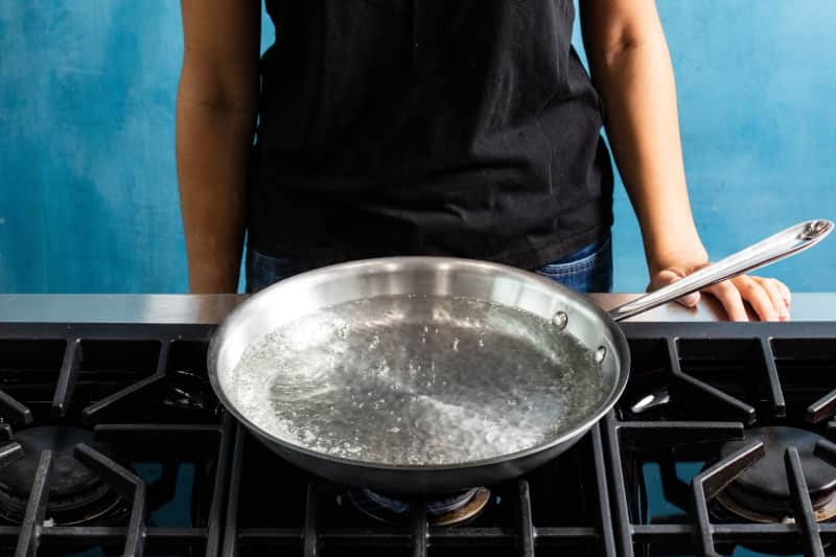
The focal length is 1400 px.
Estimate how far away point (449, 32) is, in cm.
135.5
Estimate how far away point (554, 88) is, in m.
1.416
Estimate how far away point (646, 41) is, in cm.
146.8
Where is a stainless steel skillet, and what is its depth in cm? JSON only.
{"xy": [438, 367], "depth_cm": 107.3}
